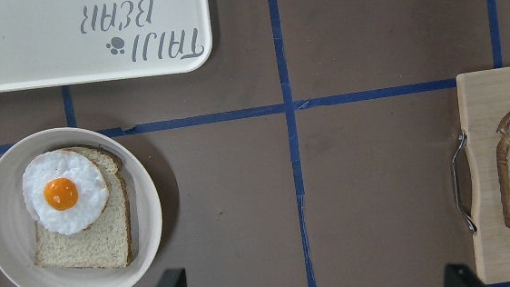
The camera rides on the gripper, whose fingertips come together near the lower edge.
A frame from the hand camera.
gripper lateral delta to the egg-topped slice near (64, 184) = 24.3 centimeters left
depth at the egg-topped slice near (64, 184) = 44.6 centimeters
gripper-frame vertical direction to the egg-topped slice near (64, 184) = down
